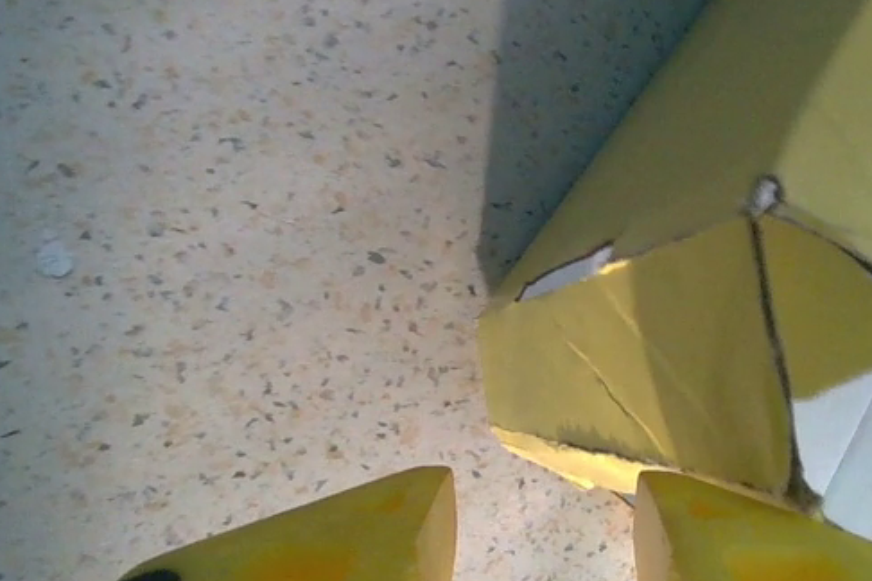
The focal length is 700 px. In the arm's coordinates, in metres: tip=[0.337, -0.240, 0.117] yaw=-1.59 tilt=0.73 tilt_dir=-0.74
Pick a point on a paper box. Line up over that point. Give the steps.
Paper box: at (781, 226)
Spot straight below the gripper: (348, 401)
Offset right in the picture: about 0.013 m
Offset up in the picture: about 0.036 m
Picture right, in the arm's axes = (cos(yaw), sin(yaw)) = (cos(-1.59), sin(-1.59)) = (-0.019, -1.000)
Picture up, in the arm's axes = (-sin(yaw), cos(yaw)) = (1.000, -0.019)
Move = offset right * picture right + offset up * picture up = 0.013 * (-0.019, -1.000) + 0.036 * (1.000, -0.019) = (0.036, -0.014) m
Target = tip + move = (0.337, -0.240) + (0.036, -0.014) = (0.373, -0.254) m
Length of the move = sqrt(0.036^2 + (-0.014)^2) = 0.039 m
Lined up to begin with (within 0.02 m)? 0.039 >= 0.02, so no
